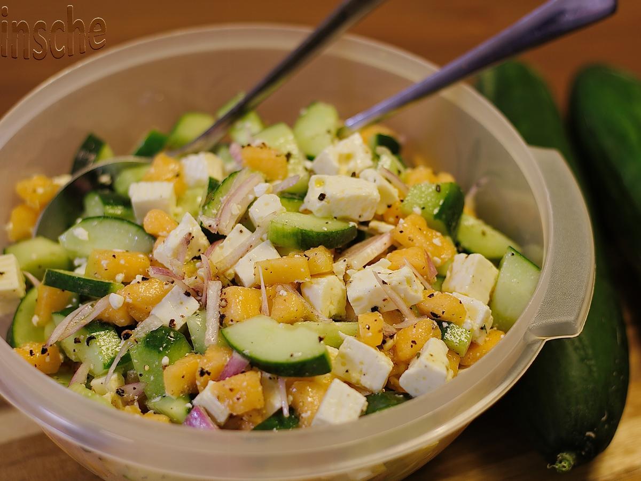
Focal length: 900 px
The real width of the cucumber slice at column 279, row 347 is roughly 1.7 centimetres.
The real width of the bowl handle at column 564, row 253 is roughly 1.8 centimetres.
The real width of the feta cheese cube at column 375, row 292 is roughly 1.8 centimetres.
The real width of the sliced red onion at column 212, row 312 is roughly 0.5 centimetres.
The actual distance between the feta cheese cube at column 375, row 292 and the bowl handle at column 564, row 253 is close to 7.3 centimetres.
